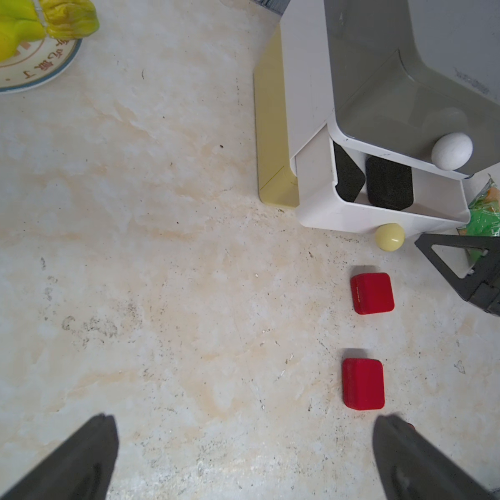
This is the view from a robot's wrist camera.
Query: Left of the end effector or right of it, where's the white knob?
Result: right
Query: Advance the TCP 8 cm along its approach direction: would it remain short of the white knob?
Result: Yes
